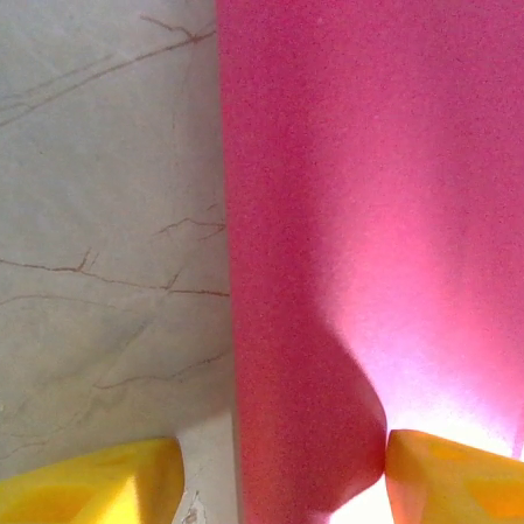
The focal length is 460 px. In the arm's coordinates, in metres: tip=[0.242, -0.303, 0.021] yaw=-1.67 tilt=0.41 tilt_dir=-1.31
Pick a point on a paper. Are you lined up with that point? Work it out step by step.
Paper: pixel (396, 175)
Going straight down, the gripper lands at: (276, 455)
Gap right in the image ≈ 0.022 m
Gap up in the image ≈ 0.055 m
Image right, in the arm's axes = (cos(yaw), sin(yaw)) = (cos(-1.67), sin(-1.67)) = (-0.099, -0.995)
Image up, in the arm's axes = (-sin(yaw), cos(yaw)) = (0.995, -0.099)
Move = gap right × image right + gap up × image up = 0.022 × (-0.099, -0.995) + 0.055 × (0.995, -0.099) = (0.053, -0.027) m
New position = tip + move = (0.242, -0.303) + (0.053, -0.027) = (0.295, -0.330) m
Length of the move = √(0.053² + (-0.027)²) = 0.059 m
Lined up (within 0.02 m)? 0.059 ≥ 0.02, so no
